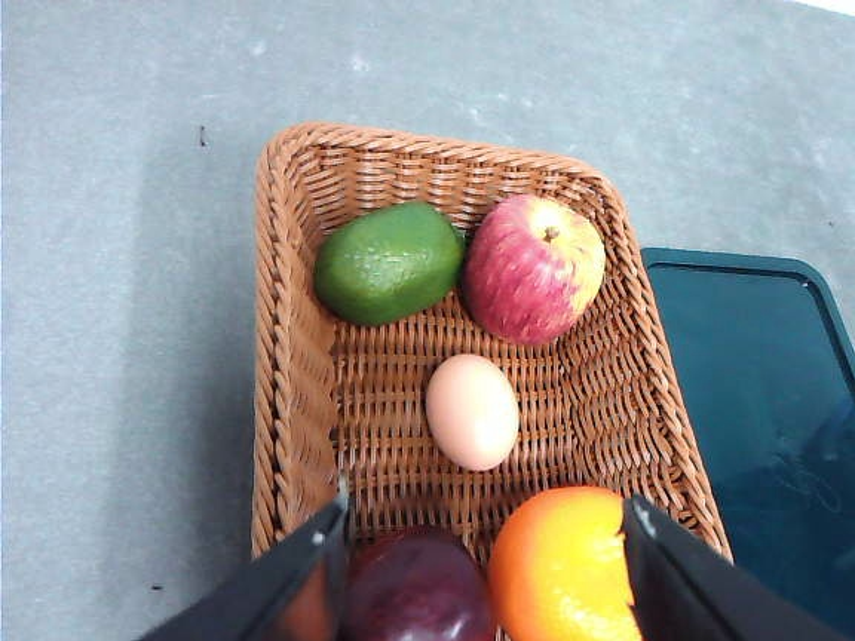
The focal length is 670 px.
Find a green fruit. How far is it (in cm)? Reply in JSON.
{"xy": [391, 263], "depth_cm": 31.7}
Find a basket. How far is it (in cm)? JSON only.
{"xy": [337, 393], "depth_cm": 33.3}
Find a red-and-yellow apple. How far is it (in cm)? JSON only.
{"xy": [532, 275], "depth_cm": 32.5}
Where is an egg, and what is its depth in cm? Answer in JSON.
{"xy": [469, 396], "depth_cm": 31.4}
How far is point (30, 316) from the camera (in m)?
0.317
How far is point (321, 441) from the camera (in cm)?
30.4
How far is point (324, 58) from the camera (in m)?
0.457
